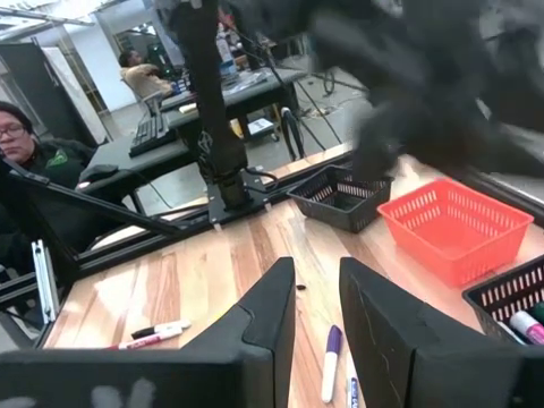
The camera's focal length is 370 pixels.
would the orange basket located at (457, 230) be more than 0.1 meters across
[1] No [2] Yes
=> [2] Yes
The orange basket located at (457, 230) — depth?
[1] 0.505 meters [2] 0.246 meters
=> [1] 0.505 meters
